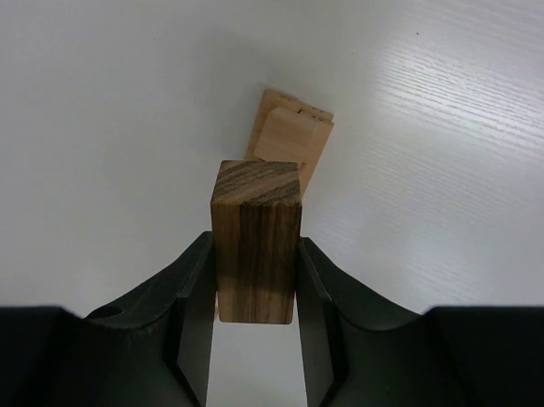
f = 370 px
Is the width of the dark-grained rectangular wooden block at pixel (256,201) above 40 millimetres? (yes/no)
No
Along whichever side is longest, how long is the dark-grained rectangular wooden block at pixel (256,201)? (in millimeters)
63
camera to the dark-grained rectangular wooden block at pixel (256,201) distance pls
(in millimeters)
118
